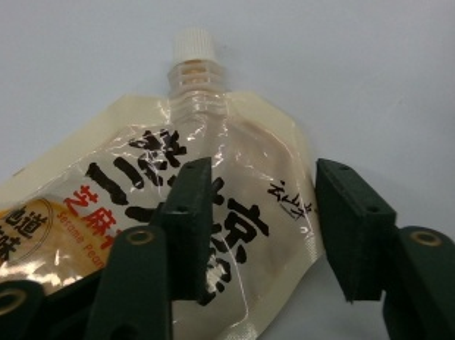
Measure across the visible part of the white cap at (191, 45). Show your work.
True size ≈ 1.8 cm
Edges: (174, 47), (213, 44)
Size in pixels = sqrt((213 - 174)^2 + (47 - 44)^2) = 39 px
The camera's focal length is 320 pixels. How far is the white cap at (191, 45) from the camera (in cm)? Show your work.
Distance from the camera = focal length * true size / size in pixels = 320 * 1.8 / 39 = 14.8 cm
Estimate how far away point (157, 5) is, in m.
0.158
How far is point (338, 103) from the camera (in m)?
0.133
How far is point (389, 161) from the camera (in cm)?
12.1
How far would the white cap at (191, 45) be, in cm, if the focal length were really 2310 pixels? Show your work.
Distance from the camera = focal length * true size / size in pixels = 2310 * 1.8 / 39 = 106.6 cm
